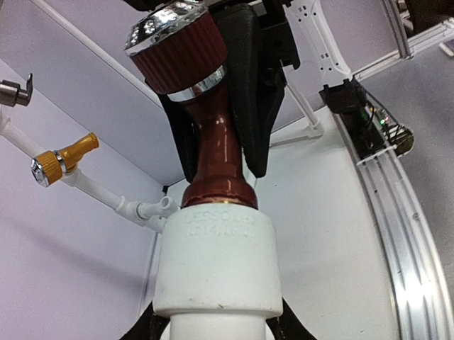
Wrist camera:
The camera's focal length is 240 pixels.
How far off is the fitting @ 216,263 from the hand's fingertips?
roughly 4.9 centimeters

